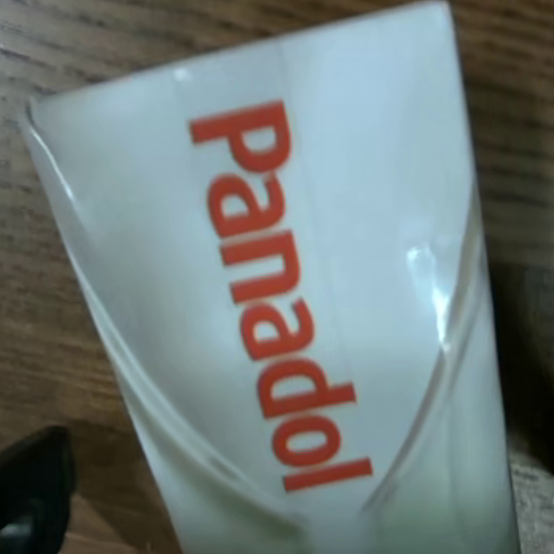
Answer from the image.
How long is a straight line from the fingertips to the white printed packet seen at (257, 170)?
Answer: It measures 0.059 m.
